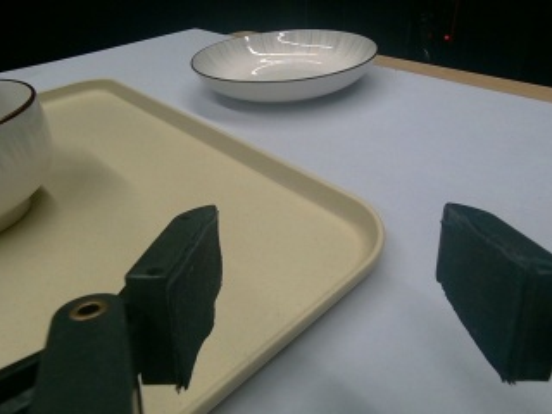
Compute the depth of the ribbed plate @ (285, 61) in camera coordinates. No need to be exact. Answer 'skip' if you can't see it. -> 17 inches.
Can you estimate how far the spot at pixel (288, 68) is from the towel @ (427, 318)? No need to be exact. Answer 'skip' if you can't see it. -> skip
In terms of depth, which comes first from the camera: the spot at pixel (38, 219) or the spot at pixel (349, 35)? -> The spot at pixel (38, 219).
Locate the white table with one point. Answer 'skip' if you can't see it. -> (490, 147)
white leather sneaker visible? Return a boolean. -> False
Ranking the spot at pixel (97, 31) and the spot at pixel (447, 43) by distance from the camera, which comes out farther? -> The spot at pixel (447, 43).
